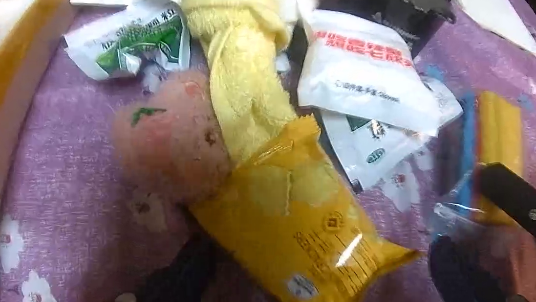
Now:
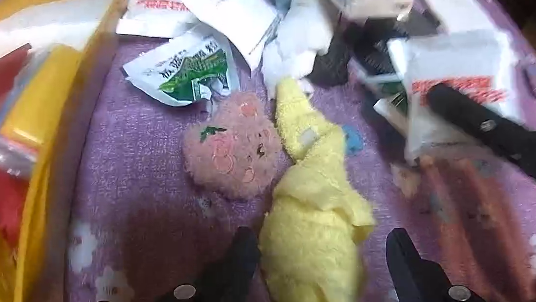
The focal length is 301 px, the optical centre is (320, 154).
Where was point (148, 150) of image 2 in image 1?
[83, 137]
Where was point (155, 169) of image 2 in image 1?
[86, 160]
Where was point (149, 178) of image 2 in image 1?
[79, 171]
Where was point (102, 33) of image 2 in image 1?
[46, 3]
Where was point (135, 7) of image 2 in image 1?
out of view
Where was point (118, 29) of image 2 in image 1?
out of view
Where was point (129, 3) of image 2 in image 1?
out of view
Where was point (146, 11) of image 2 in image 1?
out of view
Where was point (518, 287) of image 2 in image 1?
out of view
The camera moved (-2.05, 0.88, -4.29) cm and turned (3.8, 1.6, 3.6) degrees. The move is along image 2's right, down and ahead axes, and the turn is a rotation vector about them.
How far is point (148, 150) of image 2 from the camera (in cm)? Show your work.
In image 1: (83, 137)
Lens distortion: too large to triangulate
Depth ≈ 15.1 cm
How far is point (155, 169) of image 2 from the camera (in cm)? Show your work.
In image 1: (86, 160)
Lens distortion: too large to triangulate
Depth ≈ 14.8 cm
